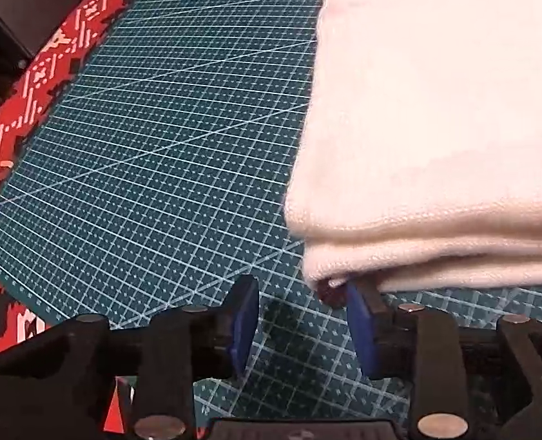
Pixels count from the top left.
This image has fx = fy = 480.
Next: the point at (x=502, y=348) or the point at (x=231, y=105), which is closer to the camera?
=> the point at (x=502, y=348)
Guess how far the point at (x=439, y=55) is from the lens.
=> 15.9 centimeters
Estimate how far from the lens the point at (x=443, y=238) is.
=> 14.0 centimeters
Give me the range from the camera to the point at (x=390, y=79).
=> 16.3 centimeters
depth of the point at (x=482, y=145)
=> 13.7 centimeters
